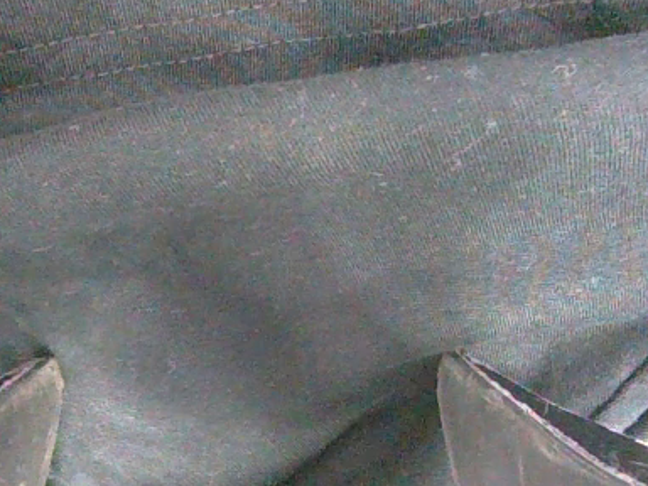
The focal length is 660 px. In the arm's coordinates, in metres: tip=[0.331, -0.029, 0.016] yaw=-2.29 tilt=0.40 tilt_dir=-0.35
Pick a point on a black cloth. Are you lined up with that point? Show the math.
Black cloth: at (247, 151)
Going straight down, the gripper lands at: (246, 371)
Error right in the image ≈ 0.002 m
Error up in the image ≈ 0.054 m
Image right, in the arm's axes = (cos(yaw), sin(yaw)) = (cos(-2.29), sin(-2.29)) = (-0.659, -0.752)
Image up, in the arm's axes = (-sin(yaw), cos(yaw)) = (0.752, -0.659)
Move = error right × image right + error up × image up = 0.002 × (-0.659, -0.752) + 0.054 × (0.752, -0.659) = (0.039, -0.037) m
New position = tip + move = (0.331, -0.029) + (0.039, -0.037) = (0.370, -0.066) m
Length of the move = √(0.039² + (-0.037)²) = 0.054 m
Lined up (within 0.02 m)? 0.054 ≥ 0.02, so no
